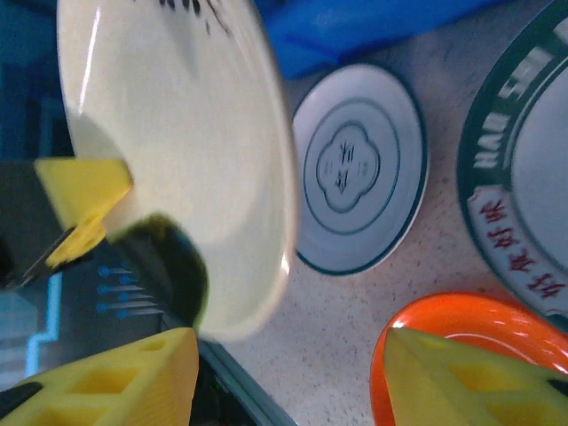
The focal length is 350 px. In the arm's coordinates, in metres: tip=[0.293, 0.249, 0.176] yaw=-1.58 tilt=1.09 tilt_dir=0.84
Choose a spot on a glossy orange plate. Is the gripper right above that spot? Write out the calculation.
Glossy orange plate: at (492, 324)
Going straight down, the gripper lands at: (525, 309)
Offset right in the image: about -0.021 m
Offset up in the image: about -0.010 m
Image right, in the arm's axes = (cos(yaw), sin(yaw)) = (cos(-1.58), sin(-1.58)) = (-0.009, -1.000)
Image up, in the arm's axes = (-sin(yaw), cos(yaw)) = (1.000, -0.009)
Move = offset right * image right + offset up * image up = -0.021 * (-0.009, -1.000) + (-0.010) * (1.000, -0.009) = (-0.010, 0.021) m
New position = tip + move = (0.293, 0.249) + (-0.010, 0.021) = (0.283, 0.270) m
Length of the move = sqrt((-0.010)^2 + 0.021^2) = 0.023 m
Lined up (within 0.02 m)? 0.023 >= 0.02, so no
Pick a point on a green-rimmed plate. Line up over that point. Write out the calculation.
Green-rimmed plate: at (513, 148)
Going straight down, the gripper lands at: (525, 309)
Offset right in the image: about 0.000 m
Offset up in the image: about 0.087 m
Image right, in the arm's axes = (cos(yaw), sin(yaw)) = (cos(-1.58), sin(-1.58)) = (-0.009, -1.000)
Image up, in the arm's axes = (-sin(yaw), cos(yaw)) = (1.000, -0.009)
Move = offset right * image right + offset up * image up = 0.000 * (-0.009, -1.000) + 0.087 * (1.000, -0.009) = (0.087, -0.001) m
New position = tip + move = (0.293, 0.249) + (0.087, -0.001) = (0.380, 0.248) m
Length of the move = sqrt(0.087^2 + (-0.001)^2) = 0.087 m
Lined up before the move (within 0.02 m)? 0.087 >= 0.02, so no
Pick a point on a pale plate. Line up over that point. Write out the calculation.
Pale plate: at (358, 129)
Going straight down, the gripper lands at: (525, 309)
Offset right in the image: about -0.117 m
Offset up in the image: about 0.142 m
Image right, in the arm's axes = (cos(yaw), sin(yaw)) = (cos(-1.58), sin(-1.58)) = (-0.009, -1.000)
Image up, in the arm's axes = (-sin(yaw), cos(yaw)) = (1.000, -0.009)
Move = offset right * image right + offset up * image up = -0.117 * (-0.009, -1.000) + 0.142 * (1.000, -0.009) = (0.143, 0.116) m
New position = tip + move = (0.293, 0.249) + (0.143, 0.116) = (0.436, 0.365) m
Length of the move = sqrt(0.143^2 + 0.116^2) = 0.184 m
Lined up before the move (within 0.02 m)? 0.184 >= 0.02, so no
